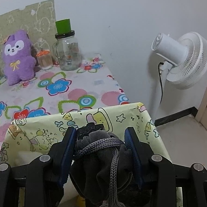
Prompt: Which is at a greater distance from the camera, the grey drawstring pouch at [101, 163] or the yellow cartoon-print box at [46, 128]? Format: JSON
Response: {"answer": "yellow cartoon-print box"}

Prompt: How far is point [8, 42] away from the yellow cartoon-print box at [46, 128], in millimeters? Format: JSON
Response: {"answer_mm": 486}

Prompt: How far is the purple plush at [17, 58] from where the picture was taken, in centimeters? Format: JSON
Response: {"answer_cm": 44.4}

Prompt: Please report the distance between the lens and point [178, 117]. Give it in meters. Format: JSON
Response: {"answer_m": 1.182}

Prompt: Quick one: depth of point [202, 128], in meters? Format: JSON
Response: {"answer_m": 1.080}

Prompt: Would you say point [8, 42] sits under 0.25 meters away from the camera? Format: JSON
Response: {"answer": false}

